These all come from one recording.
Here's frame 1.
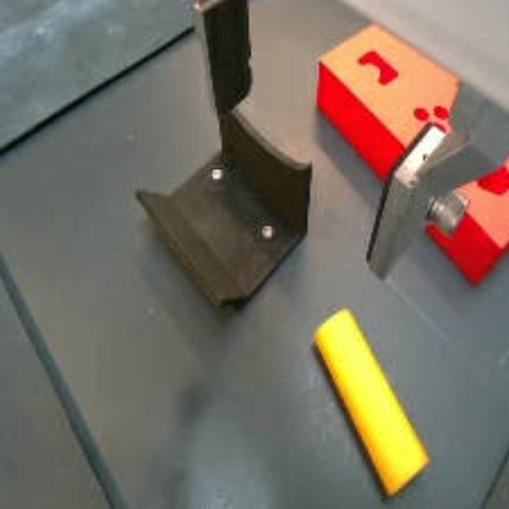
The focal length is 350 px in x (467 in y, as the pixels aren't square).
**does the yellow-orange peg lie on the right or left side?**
right

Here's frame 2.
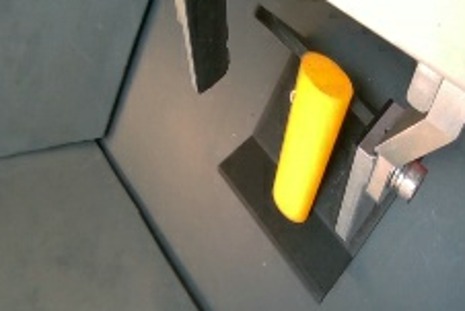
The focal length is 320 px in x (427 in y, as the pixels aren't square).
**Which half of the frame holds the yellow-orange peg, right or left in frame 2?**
right

